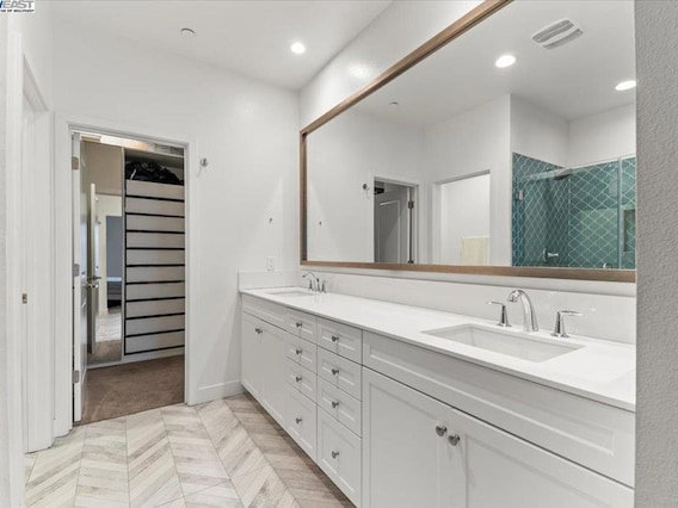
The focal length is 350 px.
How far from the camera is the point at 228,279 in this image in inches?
116

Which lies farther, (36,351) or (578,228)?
(36,351)

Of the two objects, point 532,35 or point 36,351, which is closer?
point 532,35

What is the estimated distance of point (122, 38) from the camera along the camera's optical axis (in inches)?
99.7

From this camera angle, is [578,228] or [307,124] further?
[307,124]

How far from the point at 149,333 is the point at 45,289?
2.04m

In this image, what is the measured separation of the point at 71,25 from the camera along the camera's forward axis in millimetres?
2360

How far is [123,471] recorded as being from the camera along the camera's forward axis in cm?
194

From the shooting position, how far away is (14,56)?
137cm

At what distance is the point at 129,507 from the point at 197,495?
303 mm

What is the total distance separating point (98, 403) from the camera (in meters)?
2.78

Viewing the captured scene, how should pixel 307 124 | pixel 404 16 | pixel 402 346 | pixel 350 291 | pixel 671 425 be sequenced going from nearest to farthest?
pixel 671 425
pixel 402 346
pixel 404 16
pixel 350 291
pixel 307 124

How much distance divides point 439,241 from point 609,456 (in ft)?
4.24

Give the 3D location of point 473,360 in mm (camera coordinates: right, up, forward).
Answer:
(401, -319, 1029)

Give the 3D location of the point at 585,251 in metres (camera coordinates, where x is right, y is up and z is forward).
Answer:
(0.96, 0.01, 1.34)

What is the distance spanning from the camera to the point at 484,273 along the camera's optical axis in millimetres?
1697

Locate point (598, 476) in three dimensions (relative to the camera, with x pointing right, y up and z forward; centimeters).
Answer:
(59, -51, 79)

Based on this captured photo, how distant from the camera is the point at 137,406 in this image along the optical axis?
2740 millimetres

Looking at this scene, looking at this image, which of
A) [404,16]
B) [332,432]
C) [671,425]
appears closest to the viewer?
[671,425]

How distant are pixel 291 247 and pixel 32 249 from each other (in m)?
1.84

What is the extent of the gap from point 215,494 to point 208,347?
126cm

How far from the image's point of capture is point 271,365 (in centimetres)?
234

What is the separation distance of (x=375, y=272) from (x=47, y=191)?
2152 mm
